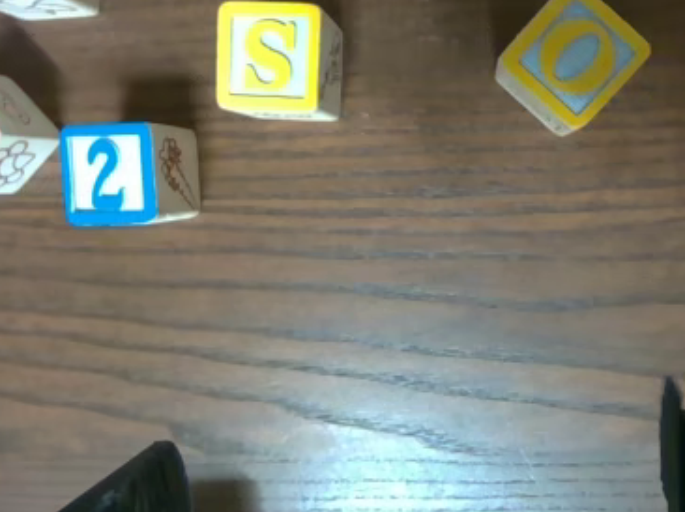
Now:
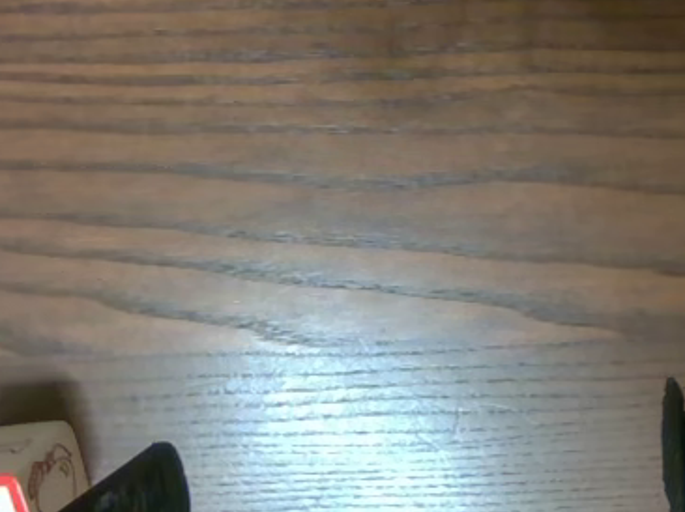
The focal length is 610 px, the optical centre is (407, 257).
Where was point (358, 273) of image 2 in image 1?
[521, 387]
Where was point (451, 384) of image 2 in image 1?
[608, 496]
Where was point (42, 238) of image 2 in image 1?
[236, 348]
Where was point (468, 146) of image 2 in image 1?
[628, 271]
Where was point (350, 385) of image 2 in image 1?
[509, 495]
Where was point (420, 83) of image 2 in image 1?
[584, 215]
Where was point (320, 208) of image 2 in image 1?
[488, 326]
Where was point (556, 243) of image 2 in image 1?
out of view
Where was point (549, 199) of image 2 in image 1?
out of view
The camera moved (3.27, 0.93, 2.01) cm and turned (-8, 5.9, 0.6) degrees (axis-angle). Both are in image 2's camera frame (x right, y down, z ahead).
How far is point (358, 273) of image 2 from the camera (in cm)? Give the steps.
In image 1: (521, 387)
Lens distortion: small
Without the rotation = (521, 387) rotated by (8, -5.9, -0.6) degrees = (456, 298)
Parallax in x = 456 - 358 = 98 px
Pixels from centre = 456 - 407 = 49 px
Depth = (focal length * move right - pixels from centre * move ahead) / parallax = (610 * 3.27 - 49 * 2.01) / 98 = (1994.7 - 98.49) / 98 = 1896.21 / 98 = 19.3 cm
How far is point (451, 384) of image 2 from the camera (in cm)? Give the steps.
In image 1: (608, 496)
Lens distortion: small
Without the rotation = (608, 496) rotated by (8, -5.9, -0.6) degrees = (535, 396)
Parallax in x = 535 - 451 = 84 px
Pixels from centre = 535 - 407 = 128 px
Depth = (focal length * move right - pixels from centre * move ahead) / parallax = (610 * 3.27 - 128 * 2.01) / 84 = (1994.7 - 257.28) / 84 = 1737.42 / 84 = 20.7 cm
